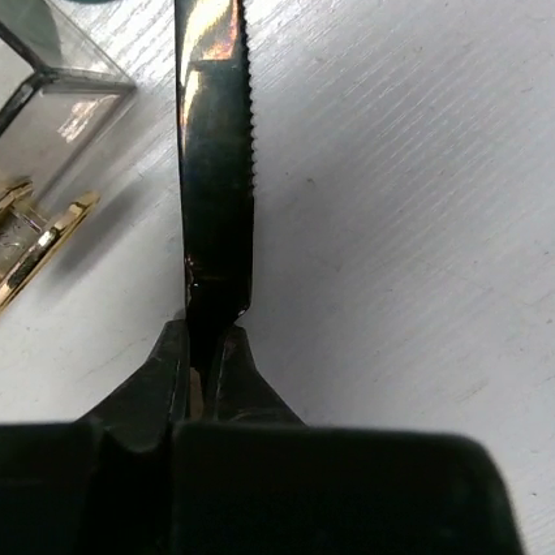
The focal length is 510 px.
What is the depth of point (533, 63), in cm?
12.4
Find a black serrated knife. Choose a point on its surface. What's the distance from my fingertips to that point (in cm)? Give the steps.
Where the fingertips would meet: at (210, 337), depth: about 14.9 cm
Black serrated knife: at (210, 41), depth: about 12.2 cm
Forward = object depth - fingertip depth = 12.2 - 14.9 = -2.7 cm
Right of the fingertips: about 0.1 cm
Down from the fingertips: about -7.4 cm
Total distance = sqrt(forward^2 + right^2 + down^2) = sqrt((-2.7)^2 + 0.1^2 + (-7.4)^2) = 7.9 cm
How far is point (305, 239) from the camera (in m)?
0.141
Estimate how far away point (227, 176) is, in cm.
13.2
